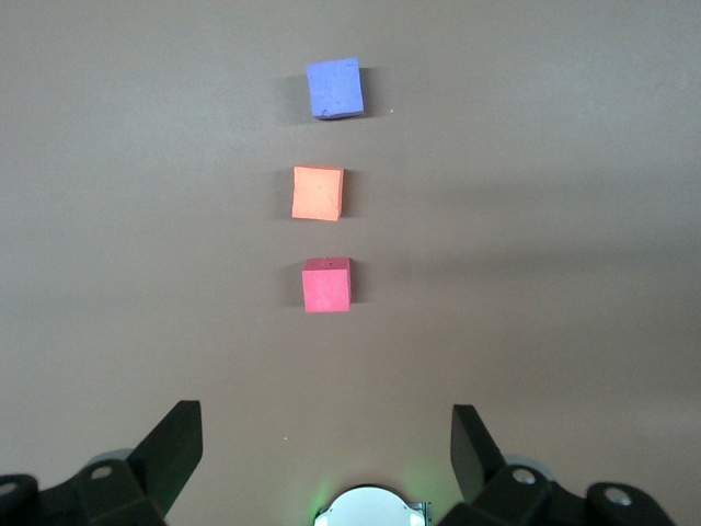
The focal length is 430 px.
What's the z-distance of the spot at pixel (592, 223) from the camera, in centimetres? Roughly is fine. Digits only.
59
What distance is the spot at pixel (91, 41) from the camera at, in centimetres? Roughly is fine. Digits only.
54
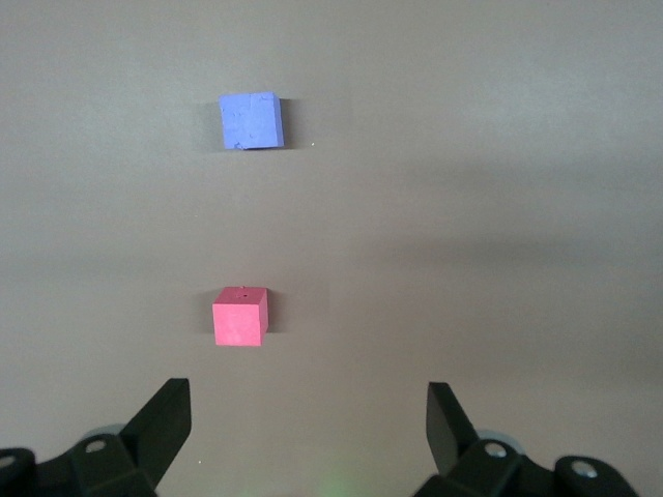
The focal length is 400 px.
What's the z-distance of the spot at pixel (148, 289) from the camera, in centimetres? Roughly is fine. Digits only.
57
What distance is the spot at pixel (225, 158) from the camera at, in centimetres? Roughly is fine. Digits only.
52
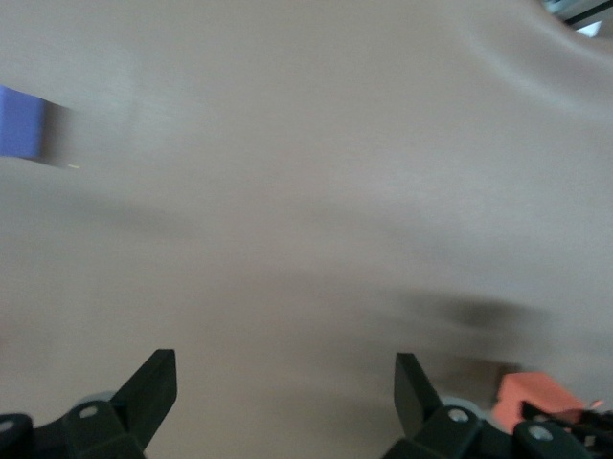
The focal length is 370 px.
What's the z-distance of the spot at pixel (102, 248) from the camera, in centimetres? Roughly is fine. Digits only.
40
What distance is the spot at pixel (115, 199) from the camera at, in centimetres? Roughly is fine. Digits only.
39
